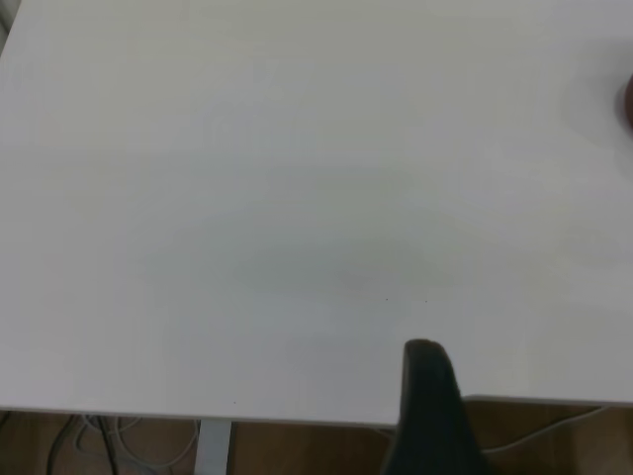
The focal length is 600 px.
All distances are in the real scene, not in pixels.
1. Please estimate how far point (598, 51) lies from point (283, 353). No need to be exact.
My estimate is 43 cm.
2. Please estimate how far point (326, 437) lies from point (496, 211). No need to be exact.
My estimate is 86 cm.
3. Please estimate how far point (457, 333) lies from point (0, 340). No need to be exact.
My estimate is 36 cm.
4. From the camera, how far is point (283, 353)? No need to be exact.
Point (283, 353) sits about 47 cm away.
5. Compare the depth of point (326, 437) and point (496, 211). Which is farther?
I'd go with point (326, 437).
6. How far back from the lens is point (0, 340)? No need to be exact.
Point (0, 340) sits about 48 cm away.
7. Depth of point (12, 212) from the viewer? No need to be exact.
53 cm or so.
